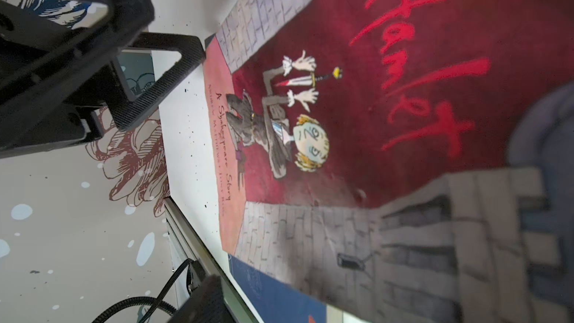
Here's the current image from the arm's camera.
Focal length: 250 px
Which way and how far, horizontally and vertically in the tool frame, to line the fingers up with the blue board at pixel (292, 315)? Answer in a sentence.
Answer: To center the blue board at pixel (292, 315) on the tool axis, the gripper moves 0.3 inches left and 2.1 inches down.
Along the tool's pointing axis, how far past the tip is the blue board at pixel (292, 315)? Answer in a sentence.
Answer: The along-axis distance from the fingertips to the blue board at pixel (292, 315) works out to 0.9 inches.
